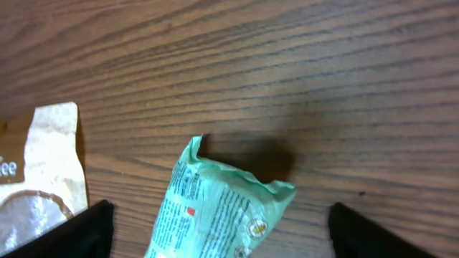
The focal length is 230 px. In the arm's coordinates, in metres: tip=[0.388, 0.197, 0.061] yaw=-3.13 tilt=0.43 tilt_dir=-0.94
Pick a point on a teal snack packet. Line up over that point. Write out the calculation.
Teal snack packet: pixel (222, 210)
Going straight down, the gripper lands at: (244, 186)
Offset right in the image ~ -0.012 m
Offset up in the image ~ -0.015 m
Image right, in the arm's axes = (cos(yaw), sin(yaw)) = (cos(-3.13), sin(-3.13)) = (-1.000, -0.012)
Image up, in the arm's axes = (-sin(yaw), cos(yaw)) = (0.012, -1.000)
Move = offset right * image right + offset up * image up = -0.012 * (-1.000, -0.012) + (-0.015) * (0.012, -1.000) = (0.012, 0.015) m
New position = tip + move = (0.388, 0.197) + (0.012, 0.015) = (0.400, 0.212) m
Length of the move = sqrt(0.012**2 + 0.015**2) = 0.019 m
Lined up before moving (within 0.02 m)? 0.019 < 0.02, so yes
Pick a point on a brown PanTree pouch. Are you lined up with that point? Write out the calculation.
Brown PanTree pouch: pixel (44, 199)
Going straight down, the gripper lands at: (244, 186)
Offset right in the image ~ -0.176 m
Offset up in the image ~ -0.036 m
Image right, in the arm's axes = (cos(yaw), sin(yaw)) = (cos(-3.13), sin(-3.13)) = (-1.000, -0.012)
Image up, in the arm's axes = (-sin(yaw), cos(yaw)) = (0.012, -1.000)
Move = offset right * image right + offset up * image up = -0.176 * (-1.000, -0.012) + (-0.036) * (0.012, -1.000) = (0.176, 0.038) m
New position = tip + move = (0.388, 0.197) + (0.176, 0.038) = (0.564, 0.235) m
Length of the move = sqrt(0.176**2 + 0.038**2) = 0.180 m
Lined up (within 0.02 m)? 0.180 >= 0.02, so no
